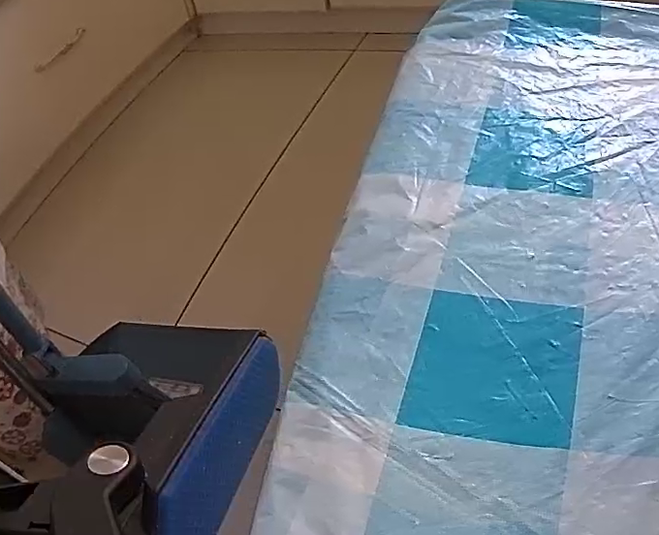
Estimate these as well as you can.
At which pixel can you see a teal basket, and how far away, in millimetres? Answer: can't see any teal basket
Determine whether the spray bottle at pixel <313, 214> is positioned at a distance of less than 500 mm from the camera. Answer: spray bottle not visible
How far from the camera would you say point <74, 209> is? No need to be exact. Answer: 1062 mm
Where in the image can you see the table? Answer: <485, 303>
